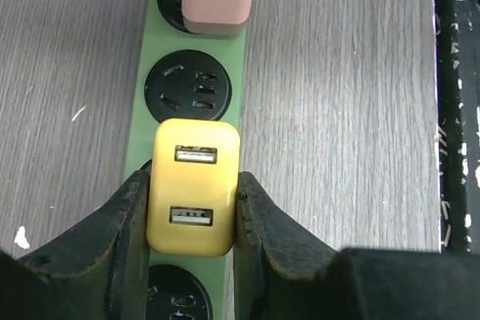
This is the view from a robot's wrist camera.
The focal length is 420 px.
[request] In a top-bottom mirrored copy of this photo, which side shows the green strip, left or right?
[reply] left
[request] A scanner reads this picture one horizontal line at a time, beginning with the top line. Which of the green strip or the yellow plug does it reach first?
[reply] the green strip
